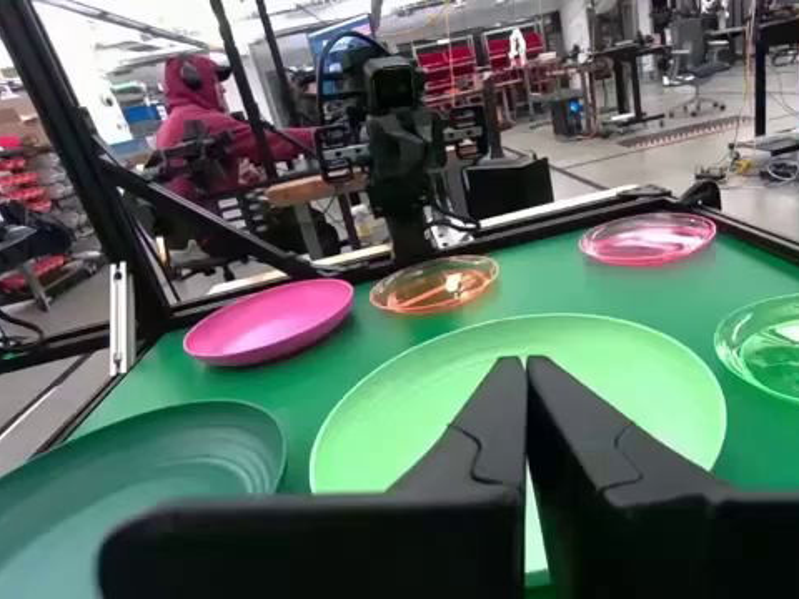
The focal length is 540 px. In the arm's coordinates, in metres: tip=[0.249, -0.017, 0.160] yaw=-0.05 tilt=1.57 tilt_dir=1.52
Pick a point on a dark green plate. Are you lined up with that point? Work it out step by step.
Dark green plate: pixel (197, 450)
Going straight down, the gripper lands: below the image
Offset right in the image ≈ -0.268 m
Offset up in the image ≈ 0.263 m
Image right, in the arm's axes = (cos(yaw), sin(yaw)) = (cos(-0.05), sin(-0.05)) = (0.999, -0.050)
Image up, in the arm's axes = (-sin(yaw), cos(yaw)) = (0.050, 0.999)
Move = offset right × image right + offset up × image up = -0.268 × (0.999, -0.050) + 0.263 × (0.050, 0.999) = (-0.255, 0.276) m
Target = tip + move = (0.249, -0.017) + (-0.255, 0.276) = (-0.006, 0.259) m
Distance to move = √((-0.255)² + 0.276²) = 0.376 m
Lined up (within 0.02 m)? 0.376 ≥ 0.02, so no
